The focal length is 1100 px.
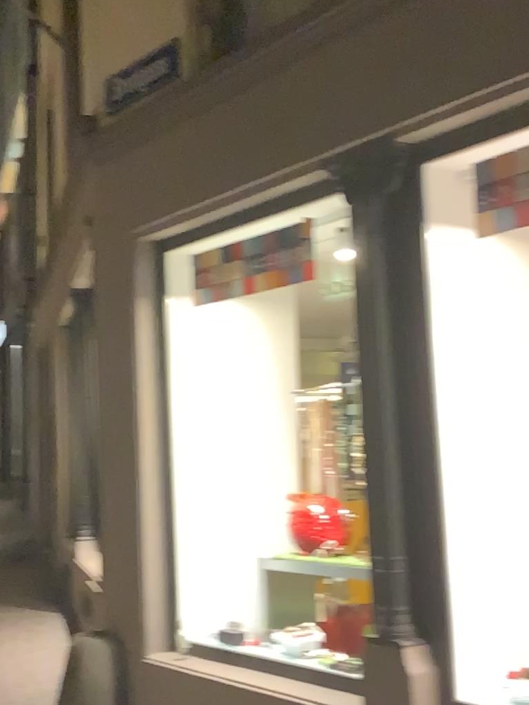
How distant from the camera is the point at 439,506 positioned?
171 inches

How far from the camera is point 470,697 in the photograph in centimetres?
435

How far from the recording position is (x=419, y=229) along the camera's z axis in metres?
4.41

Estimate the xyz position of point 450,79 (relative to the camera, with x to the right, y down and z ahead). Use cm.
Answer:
(69, -102, 409)

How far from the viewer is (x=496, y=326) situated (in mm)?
4538

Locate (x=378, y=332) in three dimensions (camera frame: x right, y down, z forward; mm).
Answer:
(469, -86, 4541)

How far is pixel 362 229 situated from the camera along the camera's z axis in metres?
4.63

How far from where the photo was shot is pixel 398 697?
13.9 feet

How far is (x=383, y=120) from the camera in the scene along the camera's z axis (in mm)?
4413

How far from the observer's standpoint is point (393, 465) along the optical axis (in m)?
4.45

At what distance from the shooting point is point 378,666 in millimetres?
4371

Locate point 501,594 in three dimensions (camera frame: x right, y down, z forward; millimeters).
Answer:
(946, 966, 4389)
